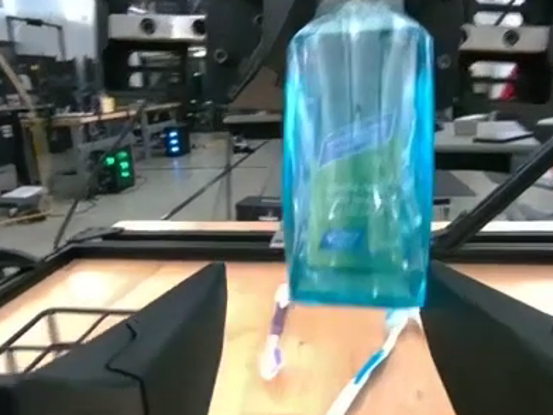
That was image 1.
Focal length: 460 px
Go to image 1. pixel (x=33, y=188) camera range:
409.8cm
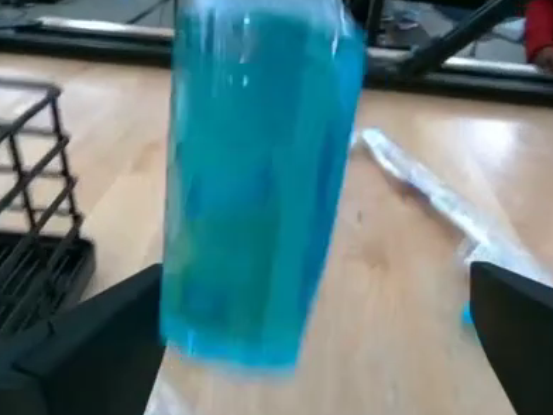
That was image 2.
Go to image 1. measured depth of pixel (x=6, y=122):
412.7cm
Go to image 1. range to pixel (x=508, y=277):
52.1cm
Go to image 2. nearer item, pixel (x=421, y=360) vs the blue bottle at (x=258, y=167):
the blue bottle at (x=258, y=167)
